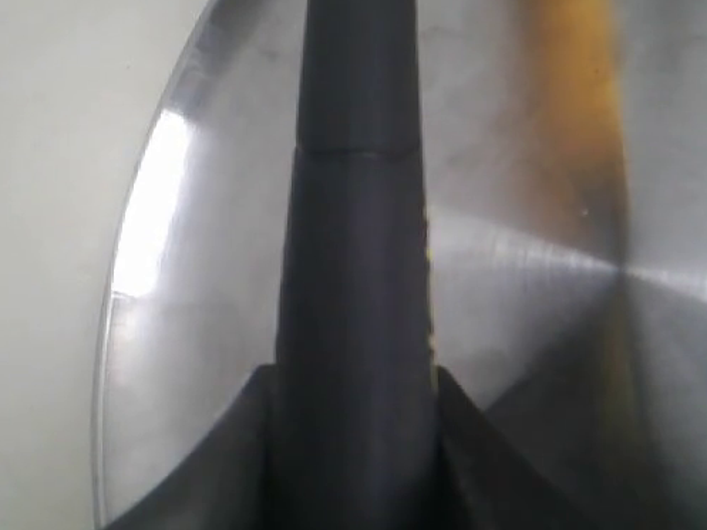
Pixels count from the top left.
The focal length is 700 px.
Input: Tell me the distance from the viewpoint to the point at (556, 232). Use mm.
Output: 129 millimetres.
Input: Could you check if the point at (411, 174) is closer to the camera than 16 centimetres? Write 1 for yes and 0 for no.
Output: 1
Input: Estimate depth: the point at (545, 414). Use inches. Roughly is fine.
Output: 5 inches.
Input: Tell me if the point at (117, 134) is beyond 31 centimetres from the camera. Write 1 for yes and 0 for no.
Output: 0
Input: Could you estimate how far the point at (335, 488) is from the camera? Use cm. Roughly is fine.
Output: 8 centimetres.
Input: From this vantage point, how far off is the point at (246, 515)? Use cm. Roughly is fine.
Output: 8 centimetres.
